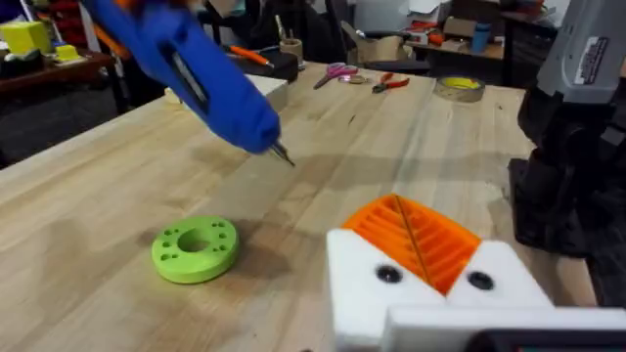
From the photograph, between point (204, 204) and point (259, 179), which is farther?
point (259, 179)

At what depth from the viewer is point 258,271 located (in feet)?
1.210

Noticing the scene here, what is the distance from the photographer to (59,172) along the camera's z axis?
0.523 metres

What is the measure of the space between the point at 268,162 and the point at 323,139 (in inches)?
4.66

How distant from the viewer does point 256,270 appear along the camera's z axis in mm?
370

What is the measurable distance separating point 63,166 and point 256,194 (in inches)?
12.09

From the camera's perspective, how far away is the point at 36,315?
0.323 m

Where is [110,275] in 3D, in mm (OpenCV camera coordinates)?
(-204, 97, 363)

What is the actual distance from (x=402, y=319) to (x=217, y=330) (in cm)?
26.8

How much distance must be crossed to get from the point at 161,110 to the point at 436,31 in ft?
6.401

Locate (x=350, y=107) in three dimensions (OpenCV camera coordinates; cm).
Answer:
(8.5, -15.2, 74.6)

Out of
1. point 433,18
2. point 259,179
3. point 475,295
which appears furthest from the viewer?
point 433,18

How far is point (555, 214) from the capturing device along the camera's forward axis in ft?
1.334

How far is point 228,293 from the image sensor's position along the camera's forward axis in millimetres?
345

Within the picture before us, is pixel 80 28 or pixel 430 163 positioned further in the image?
pixel 80 28

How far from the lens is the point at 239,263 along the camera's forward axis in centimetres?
37.7

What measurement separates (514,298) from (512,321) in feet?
0.072

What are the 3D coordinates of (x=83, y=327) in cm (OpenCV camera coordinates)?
(-20.0, 13.0, 31.4)

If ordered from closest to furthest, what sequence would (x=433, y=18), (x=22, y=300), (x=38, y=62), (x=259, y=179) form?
(x=22, y=300), (x=259, y=179), (x=38, y=62), (x=433, y=18)

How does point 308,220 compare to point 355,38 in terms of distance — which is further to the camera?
point 355,38

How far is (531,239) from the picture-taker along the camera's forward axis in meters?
0.404

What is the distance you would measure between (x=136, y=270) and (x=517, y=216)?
1.452ft

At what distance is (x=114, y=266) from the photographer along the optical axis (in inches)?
14.64
